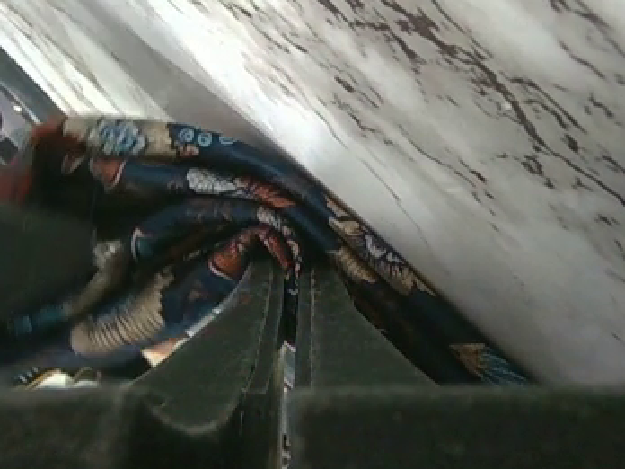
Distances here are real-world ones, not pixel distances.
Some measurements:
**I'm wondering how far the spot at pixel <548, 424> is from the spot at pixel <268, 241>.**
4.1 inches

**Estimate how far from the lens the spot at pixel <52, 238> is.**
5.5 inches

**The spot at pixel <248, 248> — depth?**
5.4 inches

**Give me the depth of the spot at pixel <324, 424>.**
1.3 inches

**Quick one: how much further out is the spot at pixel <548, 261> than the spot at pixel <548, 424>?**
2.1 inches

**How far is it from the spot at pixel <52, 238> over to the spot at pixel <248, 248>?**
1.5 inches

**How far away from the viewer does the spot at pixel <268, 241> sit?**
5.3 inches

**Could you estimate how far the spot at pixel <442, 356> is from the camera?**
4.8 inches

